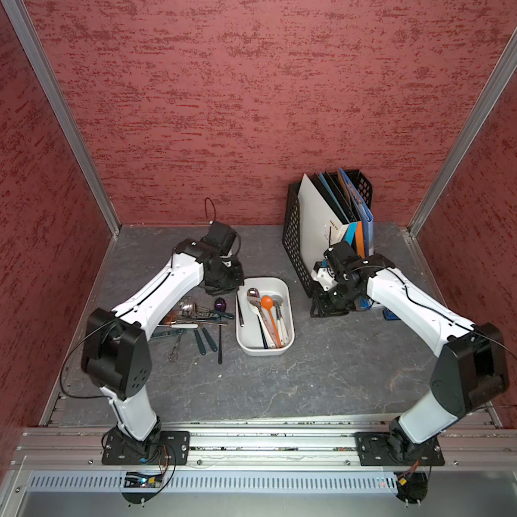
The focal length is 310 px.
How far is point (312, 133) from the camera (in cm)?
95.9
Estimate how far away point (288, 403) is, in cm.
82.7
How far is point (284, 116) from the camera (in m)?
0.913
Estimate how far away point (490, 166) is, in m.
0.879
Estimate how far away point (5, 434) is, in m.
0.717
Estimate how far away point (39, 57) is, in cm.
78.1
